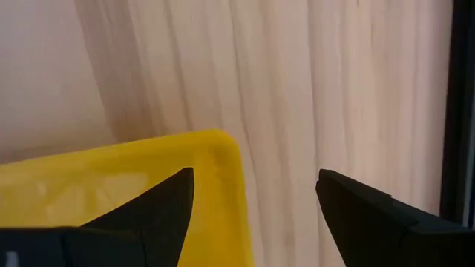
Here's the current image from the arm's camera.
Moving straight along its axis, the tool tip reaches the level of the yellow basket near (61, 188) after 2.6 centimeters.
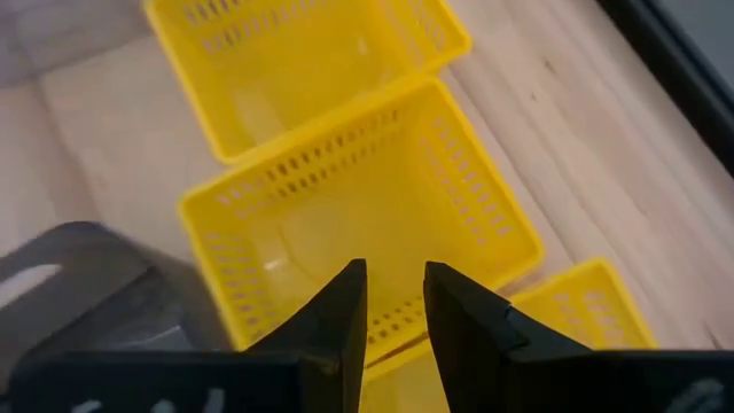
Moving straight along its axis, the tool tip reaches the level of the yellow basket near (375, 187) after 13.4 centimeters.
